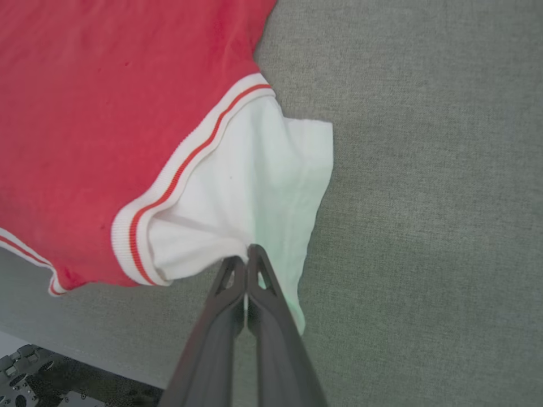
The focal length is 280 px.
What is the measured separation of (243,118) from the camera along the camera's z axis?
0.492 ft

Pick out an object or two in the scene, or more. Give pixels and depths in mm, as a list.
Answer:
- garment [67, 113]: 185 mm

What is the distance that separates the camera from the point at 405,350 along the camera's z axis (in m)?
0.166

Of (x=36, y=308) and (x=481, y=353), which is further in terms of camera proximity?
(x=36, y=308)

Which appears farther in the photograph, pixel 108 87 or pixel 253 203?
pixel 108 87

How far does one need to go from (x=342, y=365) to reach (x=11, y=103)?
30.3cm

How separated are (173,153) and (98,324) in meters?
0.142

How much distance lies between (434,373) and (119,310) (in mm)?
201

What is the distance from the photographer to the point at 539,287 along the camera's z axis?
0.159 m

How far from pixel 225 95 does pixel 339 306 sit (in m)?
0.143

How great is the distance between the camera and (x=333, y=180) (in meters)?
0.180

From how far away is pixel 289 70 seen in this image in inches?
7.60

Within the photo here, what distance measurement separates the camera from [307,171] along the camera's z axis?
0.503 feet

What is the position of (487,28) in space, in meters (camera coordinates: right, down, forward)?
(0.138, -0.113, 0.187)

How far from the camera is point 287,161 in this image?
15.0 centimetres

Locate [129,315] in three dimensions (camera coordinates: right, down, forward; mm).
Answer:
(-100, 79, 188)

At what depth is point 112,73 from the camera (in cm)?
18.7
